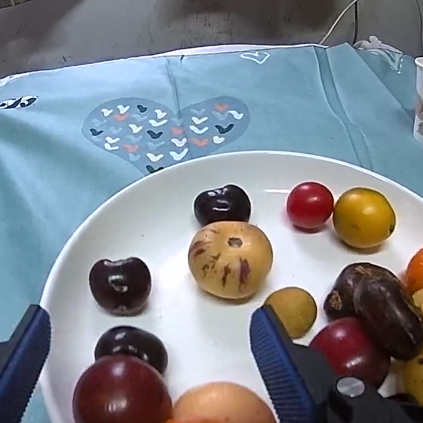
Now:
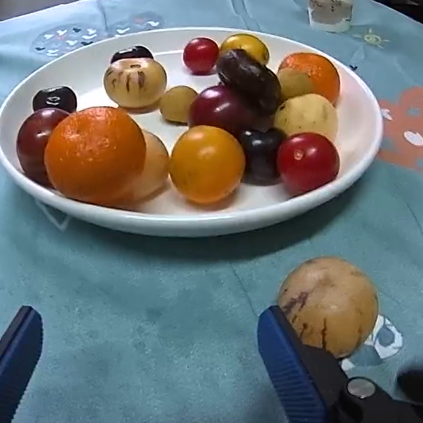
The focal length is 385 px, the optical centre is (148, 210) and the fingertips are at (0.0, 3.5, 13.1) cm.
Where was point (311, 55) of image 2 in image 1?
out of view
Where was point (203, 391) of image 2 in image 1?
out of view
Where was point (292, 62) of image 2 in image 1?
out of view
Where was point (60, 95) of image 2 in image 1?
[128, 272]
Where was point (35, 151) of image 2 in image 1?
out of view
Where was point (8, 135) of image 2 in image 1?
[58, 358]
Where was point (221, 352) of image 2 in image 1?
out of view
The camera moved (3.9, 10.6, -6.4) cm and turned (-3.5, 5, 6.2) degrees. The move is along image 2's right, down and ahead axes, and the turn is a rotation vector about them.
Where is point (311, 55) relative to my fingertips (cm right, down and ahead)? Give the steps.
In image 1: out of view, so can't triangulate
Depth by eye ≈ 23.8 cm
Right of the camera ≈ 11.5 cm
Down from the camera ≈ -10.9 cm
From the fingertips = (right, down, depth) - fingertips = (11.5, -10.9, 23.8) - (0.0, 3.5, 13.1) = (11.5, -14.4, 10.7) cm
Would closing now pinch that exact spot? no
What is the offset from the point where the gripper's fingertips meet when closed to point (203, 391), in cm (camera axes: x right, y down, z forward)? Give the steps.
In image 1: out of view, so can't triangulate
Depth by eye ≈ 13.7 cm
Right of the camera ≈ 2.1 cm
Down from the camera ≈ 7.0 cm
From the fingertips = (right, down, depth) - fingertips = (2.1, 7.0, 13.7) - (0.0, 3.5, 13.1) = (2.1, 3.5, 0.6) cm
Would closing now pinch that exact spot? no
